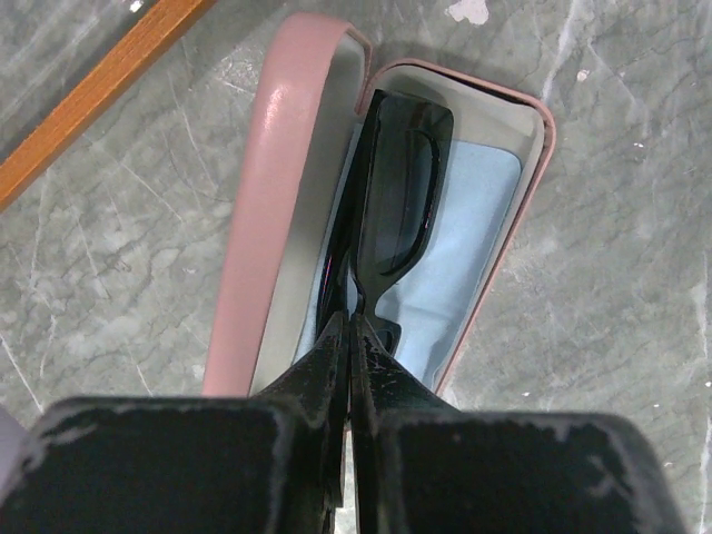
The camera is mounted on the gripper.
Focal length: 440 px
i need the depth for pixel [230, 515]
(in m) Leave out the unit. 0.029
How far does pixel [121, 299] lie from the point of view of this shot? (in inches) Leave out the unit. 8.6
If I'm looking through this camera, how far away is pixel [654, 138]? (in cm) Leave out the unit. 16.0
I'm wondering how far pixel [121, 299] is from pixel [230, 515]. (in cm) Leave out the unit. 21.9
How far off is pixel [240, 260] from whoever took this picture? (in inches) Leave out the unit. 3.7
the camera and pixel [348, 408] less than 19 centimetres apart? yes
